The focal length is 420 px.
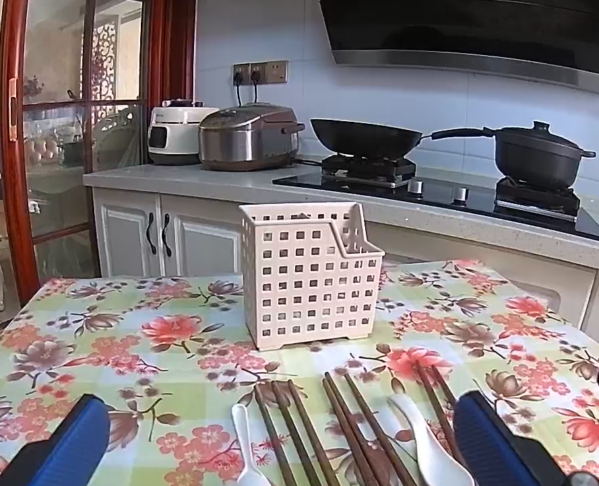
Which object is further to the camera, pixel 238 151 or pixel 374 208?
pixel 238 151

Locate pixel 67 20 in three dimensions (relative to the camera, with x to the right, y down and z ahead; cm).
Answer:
(-88.6, -89.8, 127.3)

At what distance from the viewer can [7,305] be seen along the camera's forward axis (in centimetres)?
204.8

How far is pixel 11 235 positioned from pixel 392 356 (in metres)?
1.40

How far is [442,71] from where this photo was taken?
1242mm

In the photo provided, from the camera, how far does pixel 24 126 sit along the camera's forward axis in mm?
1224

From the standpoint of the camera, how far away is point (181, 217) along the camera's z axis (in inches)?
45.49

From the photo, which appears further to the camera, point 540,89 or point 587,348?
point 540,89

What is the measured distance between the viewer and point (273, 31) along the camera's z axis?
1509mm

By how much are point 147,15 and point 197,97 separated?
46.3 centimetres

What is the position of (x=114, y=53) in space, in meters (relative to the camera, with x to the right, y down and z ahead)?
(-0.774, -0.829, 1.522)

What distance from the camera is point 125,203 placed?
1.27 meters

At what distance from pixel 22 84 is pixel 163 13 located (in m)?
0.74

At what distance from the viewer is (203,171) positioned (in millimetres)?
1333

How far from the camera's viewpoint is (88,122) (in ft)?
4.86

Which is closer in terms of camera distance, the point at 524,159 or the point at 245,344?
the point at 245,344

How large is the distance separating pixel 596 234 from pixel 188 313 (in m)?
0.78

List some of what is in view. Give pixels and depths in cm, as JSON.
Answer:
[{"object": "upright cream perforated plastic basket", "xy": [311, 276], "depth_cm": 44.2}]
